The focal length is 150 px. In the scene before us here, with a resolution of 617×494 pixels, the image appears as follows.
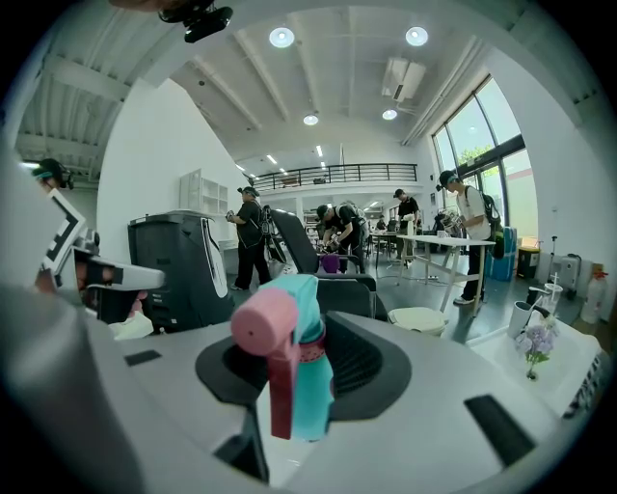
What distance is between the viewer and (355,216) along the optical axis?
202.8 cm

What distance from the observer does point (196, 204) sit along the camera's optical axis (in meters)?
1.938

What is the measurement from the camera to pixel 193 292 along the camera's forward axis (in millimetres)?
869

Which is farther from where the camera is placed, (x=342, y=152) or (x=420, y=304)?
(x=342, y=152)

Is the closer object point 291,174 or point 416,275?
point 416,275

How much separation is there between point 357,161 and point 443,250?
14.670 feet

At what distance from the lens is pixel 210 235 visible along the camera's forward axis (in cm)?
116.5

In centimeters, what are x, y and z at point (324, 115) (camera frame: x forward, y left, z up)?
(455.6, -60.7, 503.2)

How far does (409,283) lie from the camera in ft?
6.378

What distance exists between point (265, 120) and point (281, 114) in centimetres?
77.7

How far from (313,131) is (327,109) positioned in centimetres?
101.4

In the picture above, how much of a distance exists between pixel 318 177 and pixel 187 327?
6141 mm

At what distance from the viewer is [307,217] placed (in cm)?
602.6

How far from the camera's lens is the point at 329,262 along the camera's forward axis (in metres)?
1.099

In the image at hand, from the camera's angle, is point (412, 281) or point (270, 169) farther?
point (270, 169)

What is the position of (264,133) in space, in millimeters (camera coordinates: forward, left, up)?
(5114, 1854, 4659)

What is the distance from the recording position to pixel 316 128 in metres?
4.912

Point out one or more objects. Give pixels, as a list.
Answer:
- spray bottle (306, 372)
